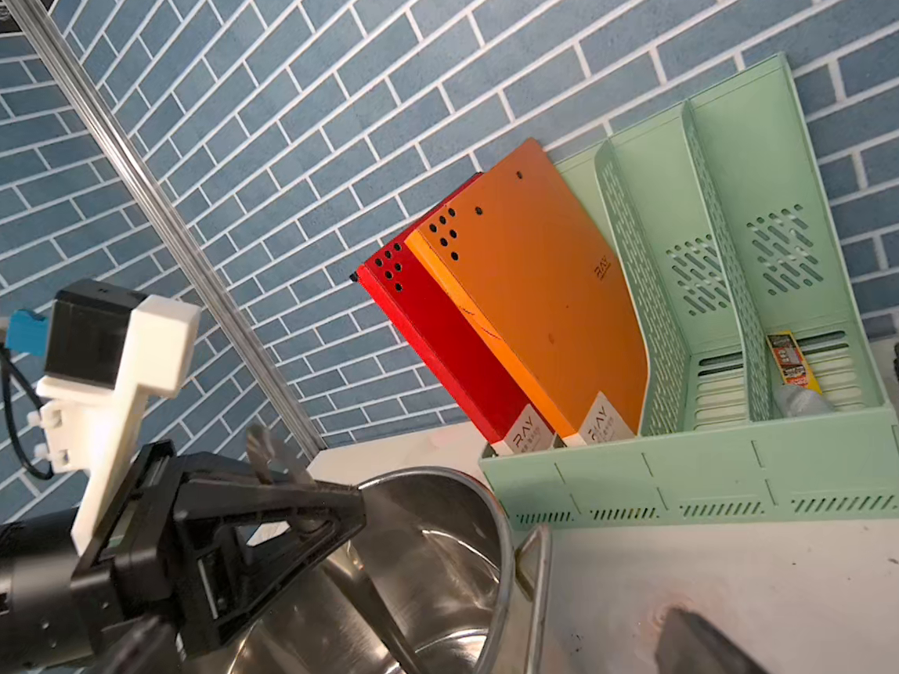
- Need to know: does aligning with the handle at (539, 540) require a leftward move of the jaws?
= nope
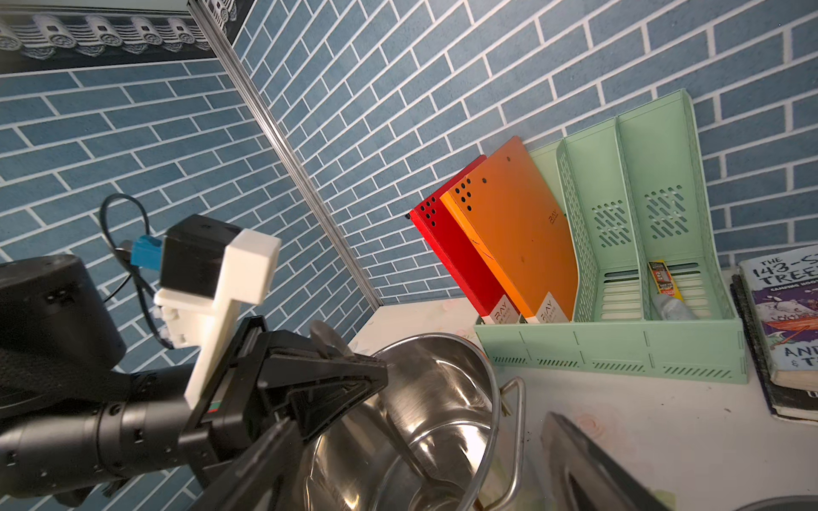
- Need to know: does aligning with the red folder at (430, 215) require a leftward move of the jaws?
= nope
